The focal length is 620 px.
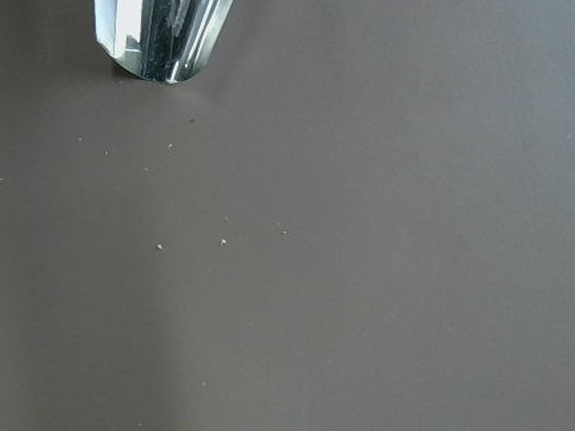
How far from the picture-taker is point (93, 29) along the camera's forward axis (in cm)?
37.3

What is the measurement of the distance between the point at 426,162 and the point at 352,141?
0.047 m

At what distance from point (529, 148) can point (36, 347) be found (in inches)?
12.81

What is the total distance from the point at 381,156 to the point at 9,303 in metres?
0.246

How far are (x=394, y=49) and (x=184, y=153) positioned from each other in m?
0.145

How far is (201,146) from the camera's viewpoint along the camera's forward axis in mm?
376

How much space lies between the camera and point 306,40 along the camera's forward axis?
377 mm

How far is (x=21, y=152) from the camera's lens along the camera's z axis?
0.374m

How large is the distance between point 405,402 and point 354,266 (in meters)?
0.087

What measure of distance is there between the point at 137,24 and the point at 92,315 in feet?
0.586

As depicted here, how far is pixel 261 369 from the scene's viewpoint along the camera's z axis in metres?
0.380

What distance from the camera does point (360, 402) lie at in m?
0.382

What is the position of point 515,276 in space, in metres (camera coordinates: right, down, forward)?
(0.139, 0.037, 0.382)

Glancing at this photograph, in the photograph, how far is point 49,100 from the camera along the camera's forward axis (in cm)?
37.4

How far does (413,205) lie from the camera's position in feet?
1.247

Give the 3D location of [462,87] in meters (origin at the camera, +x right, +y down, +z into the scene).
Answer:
(0.107, -0.079, 0.379)

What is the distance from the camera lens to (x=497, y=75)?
0.380 meters

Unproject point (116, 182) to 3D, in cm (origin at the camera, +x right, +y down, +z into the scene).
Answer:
(-10.6, -2.0, 37.6)
